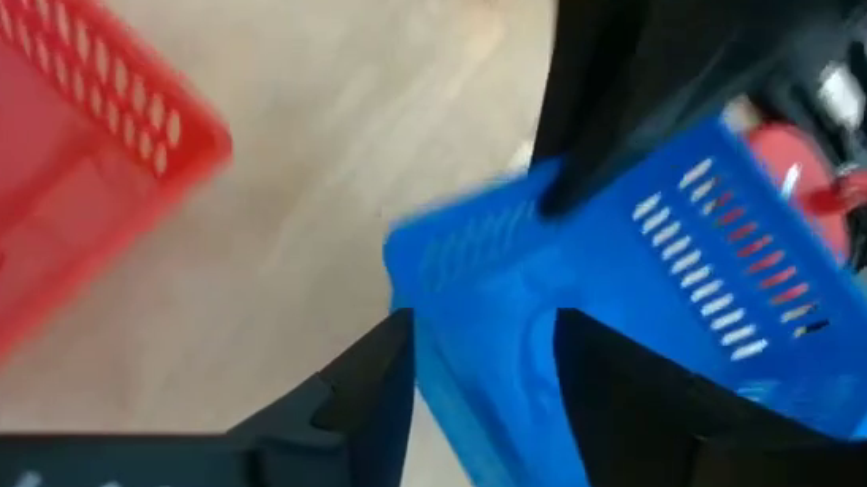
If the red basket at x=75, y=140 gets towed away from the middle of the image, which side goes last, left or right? Right.
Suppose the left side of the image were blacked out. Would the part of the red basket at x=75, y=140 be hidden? Yes.
